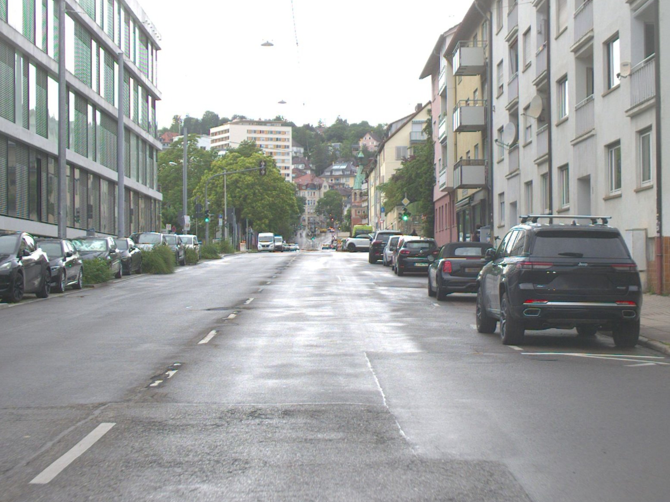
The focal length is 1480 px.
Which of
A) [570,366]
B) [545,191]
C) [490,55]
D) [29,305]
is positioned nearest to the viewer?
[570,366]

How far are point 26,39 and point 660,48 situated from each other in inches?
1113

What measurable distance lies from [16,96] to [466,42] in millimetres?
29852

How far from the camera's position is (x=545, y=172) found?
53344 millimetres

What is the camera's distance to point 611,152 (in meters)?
40.5

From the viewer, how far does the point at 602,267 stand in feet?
67.7

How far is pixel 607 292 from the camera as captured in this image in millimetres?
20672

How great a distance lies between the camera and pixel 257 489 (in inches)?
379

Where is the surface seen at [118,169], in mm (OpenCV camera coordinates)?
(-11595, -4327, 79019)

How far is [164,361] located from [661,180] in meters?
19.3

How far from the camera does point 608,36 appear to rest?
1602 inches

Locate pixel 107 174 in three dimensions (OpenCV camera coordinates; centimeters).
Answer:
(-1196, -402, 7753)

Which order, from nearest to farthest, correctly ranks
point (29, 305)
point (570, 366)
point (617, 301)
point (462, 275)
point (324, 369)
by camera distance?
point (324, 369) → point (570, 366) → point (617, 301) → point (29, 305) → point (462, 275)

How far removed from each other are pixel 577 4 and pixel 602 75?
12.2 feet

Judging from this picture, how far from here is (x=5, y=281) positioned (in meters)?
32.8

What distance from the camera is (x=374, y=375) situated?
1746 centimetres

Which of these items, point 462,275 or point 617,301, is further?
point 462,275

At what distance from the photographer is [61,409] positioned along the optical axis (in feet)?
46.1

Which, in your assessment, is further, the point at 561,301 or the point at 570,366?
the point at 561,301

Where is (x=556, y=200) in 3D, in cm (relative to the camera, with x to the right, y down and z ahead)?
(763, -172, 5114)

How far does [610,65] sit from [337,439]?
30.2 metres

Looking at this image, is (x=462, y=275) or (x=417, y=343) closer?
(x=417, y=343)

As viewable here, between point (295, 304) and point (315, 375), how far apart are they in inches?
645
